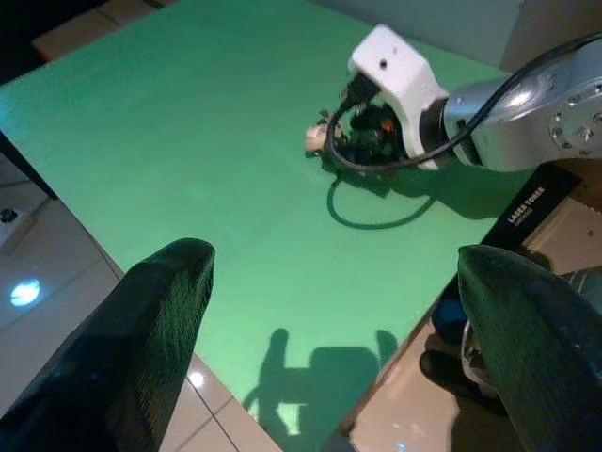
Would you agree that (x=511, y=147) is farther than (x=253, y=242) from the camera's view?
No

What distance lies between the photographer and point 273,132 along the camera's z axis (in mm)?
429

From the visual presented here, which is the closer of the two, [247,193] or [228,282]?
[228,282]

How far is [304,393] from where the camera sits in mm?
273

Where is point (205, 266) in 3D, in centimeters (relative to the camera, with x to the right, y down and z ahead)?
(-2.5, 0.9, 9.5)

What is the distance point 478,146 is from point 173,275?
0.246m

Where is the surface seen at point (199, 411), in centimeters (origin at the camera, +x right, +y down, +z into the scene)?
(-21.8, 37.5, 78.5)

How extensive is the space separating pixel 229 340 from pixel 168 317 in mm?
239

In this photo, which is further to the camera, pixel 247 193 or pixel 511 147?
pixel 247 193

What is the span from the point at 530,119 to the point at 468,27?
305 millimetres

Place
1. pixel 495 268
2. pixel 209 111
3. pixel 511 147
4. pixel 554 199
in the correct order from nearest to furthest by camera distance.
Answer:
pixel 495 268, pixel 511 147, pixel 209 111, pixel 554 199

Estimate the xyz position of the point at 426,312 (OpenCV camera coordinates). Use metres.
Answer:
(0.096, 0.066, 0.303)

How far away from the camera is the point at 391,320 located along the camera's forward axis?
29.9cm

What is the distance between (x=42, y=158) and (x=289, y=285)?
0.329 meters

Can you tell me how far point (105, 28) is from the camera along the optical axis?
0.834 metres

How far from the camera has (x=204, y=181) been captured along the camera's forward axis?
0.394m

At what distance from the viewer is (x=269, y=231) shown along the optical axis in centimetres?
35.4

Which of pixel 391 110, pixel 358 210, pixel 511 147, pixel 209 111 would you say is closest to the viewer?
pixel 511 147

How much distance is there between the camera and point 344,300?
0.311 meters

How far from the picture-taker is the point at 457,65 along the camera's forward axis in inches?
18.74

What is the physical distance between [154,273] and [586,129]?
24.1cm

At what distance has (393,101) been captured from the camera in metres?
0.276

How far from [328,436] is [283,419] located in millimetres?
33
